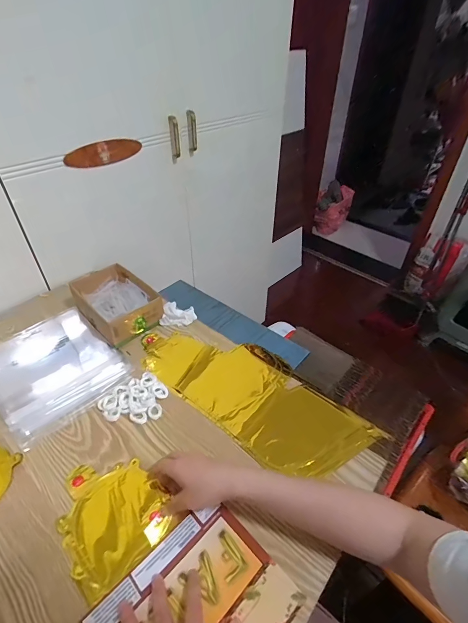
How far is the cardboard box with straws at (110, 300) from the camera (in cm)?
72.0
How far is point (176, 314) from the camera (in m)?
0.706
